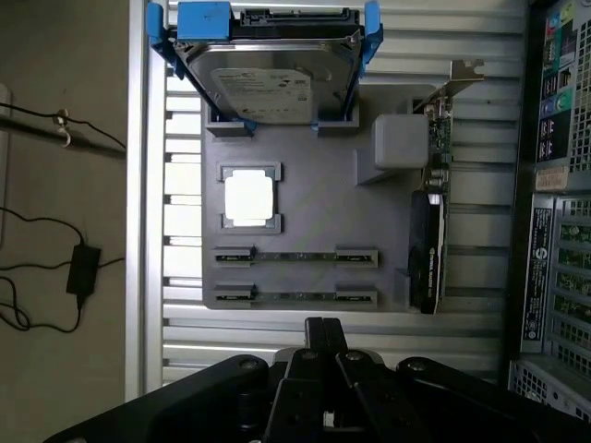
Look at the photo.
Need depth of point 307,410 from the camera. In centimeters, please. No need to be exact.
8
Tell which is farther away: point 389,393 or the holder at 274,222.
holder at 274,222
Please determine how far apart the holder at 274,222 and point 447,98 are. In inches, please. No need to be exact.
7
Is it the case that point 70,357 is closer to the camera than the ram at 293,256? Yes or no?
No
